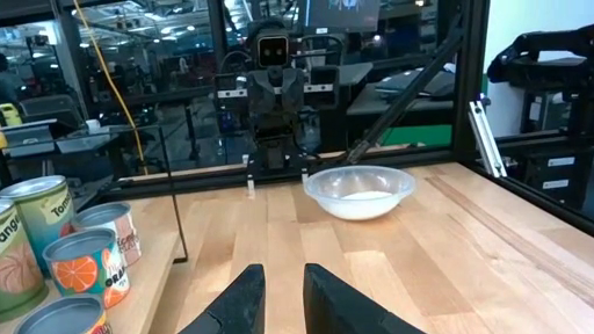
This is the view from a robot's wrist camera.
Prompt: how much do we shift the wrist sideways to center the fingers on the inner shelf can located at (108, 216)
Measure in centimeters.
Response: Left: 16.3 cm

Prompt: From the jaws, how far left or right is the colourful can located at (82, 256) in centimeters?
Response: Left: 14.8 cm

Prompt: What advance is still needed to bring the fingertips level with the inner shelf can located at (108, 216) in centimeters?
Response: 28.8 cm

Prompt: camera to the colourful can located at (82, 256) distance pls
Measure in centimeters.
Response: 31.4 cm

